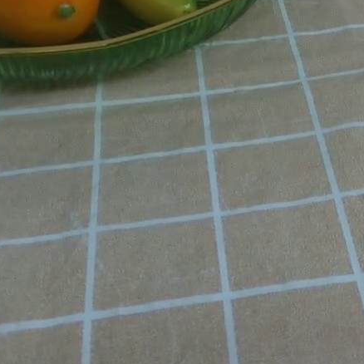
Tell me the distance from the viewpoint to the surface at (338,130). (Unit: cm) 32.0 cm
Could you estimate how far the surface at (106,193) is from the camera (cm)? 31.3 cm
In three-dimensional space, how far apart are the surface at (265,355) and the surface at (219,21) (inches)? 6.5 in
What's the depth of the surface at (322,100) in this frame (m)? 0.336 m
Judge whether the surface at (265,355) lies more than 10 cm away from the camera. yep
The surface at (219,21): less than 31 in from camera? yep
